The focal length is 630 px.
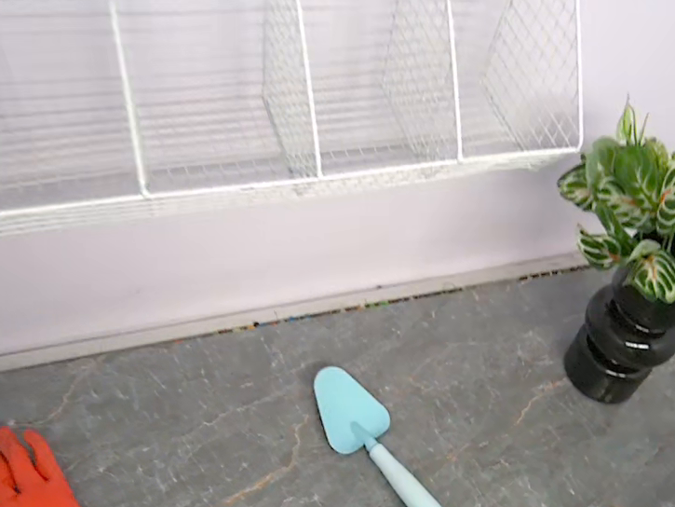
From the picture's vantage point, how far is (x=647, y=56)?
2.232 ft

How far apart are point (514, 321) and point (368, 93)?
0.337 m

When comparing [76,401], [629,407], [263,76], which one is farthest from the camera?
[629,407]

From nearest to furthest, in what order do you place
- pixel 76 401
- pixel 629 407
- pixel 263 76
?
pixel 263 76, pixel 76 401, pixel 629 407

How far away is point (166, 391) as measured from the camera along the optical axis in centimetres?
66.7

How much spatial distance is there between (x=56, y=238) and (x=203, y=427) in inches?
8.76

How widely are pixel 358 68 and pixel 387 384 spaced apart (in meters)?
0.311

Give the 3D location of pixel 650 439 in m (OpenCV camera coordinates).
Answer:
(0.358, 0.199, 0.679)

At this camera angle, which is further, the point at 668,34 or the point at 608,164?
the point at 668,34

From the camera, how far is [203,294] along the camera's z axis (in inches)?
28.32

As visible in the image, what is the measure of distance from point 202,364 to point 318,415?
0.140 meters

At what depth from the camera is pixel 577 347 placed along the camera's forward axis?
0.715m

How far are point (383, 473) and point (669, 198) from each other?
355 mm

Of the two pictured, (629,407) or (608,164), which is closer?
(608,164)

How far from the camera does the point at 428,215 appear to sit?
2.453 feet

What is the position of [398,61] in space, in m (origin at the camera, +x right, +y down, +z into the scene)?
(0.056, -0.153, 0.581)

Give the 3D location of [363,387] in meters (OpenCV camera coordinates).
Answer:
(0.031, 0.143, 0.692)

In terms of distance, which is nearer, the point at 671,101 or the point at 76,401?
the point at 76,401

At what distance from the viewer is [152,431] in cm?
63.3

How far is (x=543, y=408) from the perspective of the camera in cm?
69.5

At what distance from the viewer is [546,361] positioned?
0.741m

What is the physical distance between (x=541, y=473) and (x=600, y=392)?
0.126 m

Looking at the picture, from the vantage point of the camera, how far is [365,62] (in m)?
0.588
